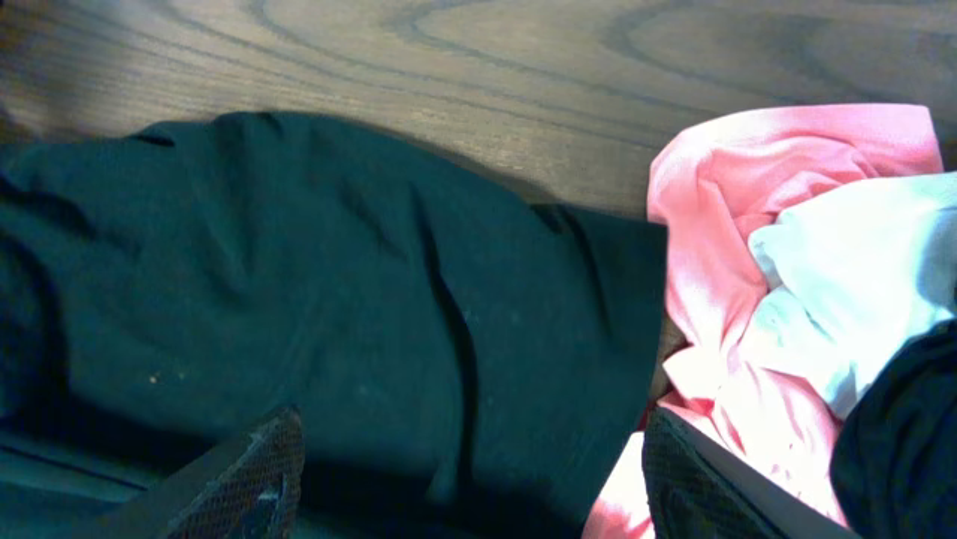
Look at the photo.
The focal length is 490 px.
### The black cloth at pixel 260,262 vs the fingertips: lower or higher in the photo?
higher

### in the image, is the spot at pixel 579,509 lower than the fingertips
yes

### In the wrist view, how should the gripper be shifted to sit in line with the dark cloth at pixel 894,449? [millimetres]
162 mm right, then 70 mm down

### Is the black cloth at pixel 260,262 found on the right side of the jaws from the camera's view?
no

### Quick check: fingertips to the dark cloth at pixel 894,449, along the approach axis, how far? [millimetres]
69 mm

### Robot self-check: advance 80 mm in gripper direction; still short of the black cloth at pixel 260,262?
yes

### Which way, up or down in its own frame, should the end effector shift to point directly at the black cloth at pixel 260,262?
down

